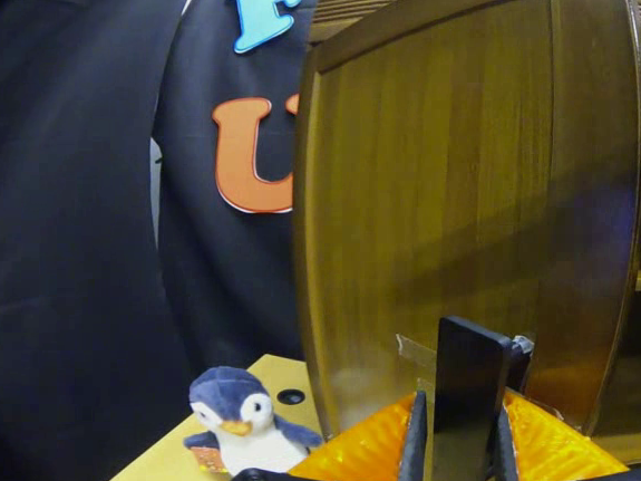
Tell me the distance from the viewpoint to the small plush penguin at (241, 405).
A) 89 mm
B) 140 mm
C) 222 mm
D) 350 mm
D
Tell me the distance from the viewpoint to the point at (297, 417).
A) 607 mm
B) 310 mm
A
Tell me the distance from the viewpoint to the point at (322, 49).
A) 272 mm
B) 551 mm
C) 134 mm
A
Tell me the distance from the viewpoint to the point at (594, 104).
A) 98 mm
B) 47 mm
A
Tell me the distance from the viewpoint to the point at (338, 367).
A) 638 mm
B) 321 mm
B
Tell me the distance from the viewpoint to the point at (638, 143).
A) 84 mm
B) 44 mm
A
